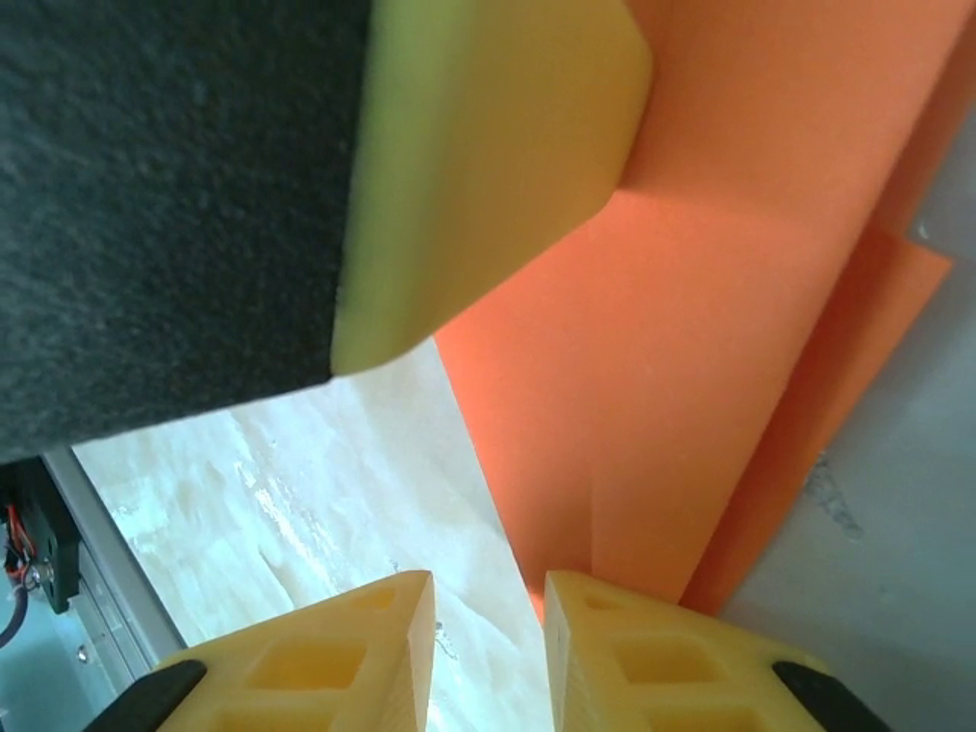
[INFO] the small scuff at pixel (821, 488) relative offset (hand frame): 3.8cm to the right / 3.0cm up / 1.3cm back
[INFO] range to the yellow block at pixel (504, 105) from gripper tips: 7.5cm
